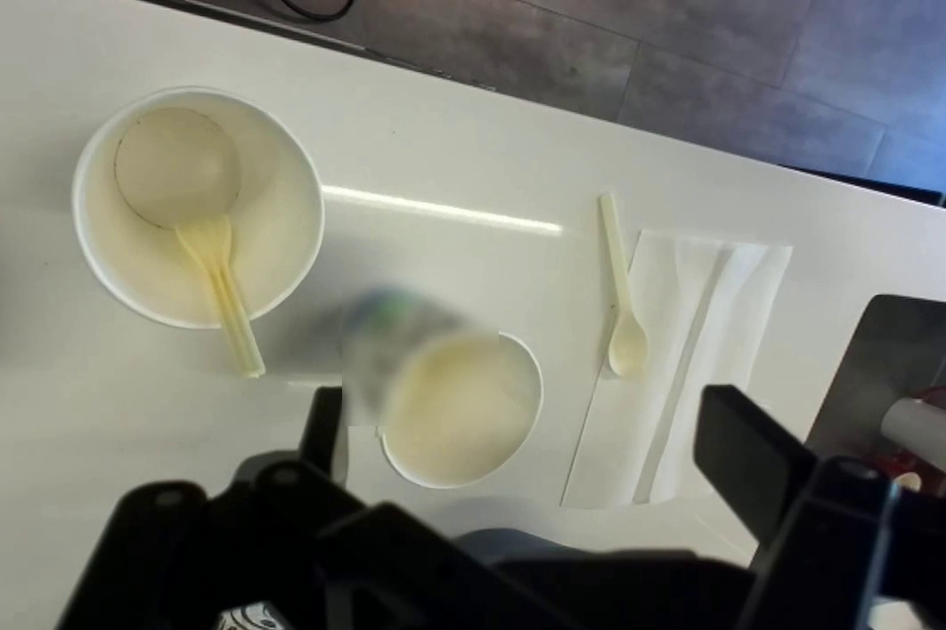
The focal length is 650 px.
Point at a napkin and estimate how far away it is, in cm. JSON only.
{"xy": [705, 281], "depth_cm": 50.2}
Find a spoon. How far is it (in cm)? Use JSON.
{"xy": [626, 341], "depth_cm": 48.6}
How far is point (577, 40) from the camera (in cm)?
130.8
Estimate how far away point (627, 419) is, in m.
0.529
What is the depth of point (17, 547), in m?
0.375
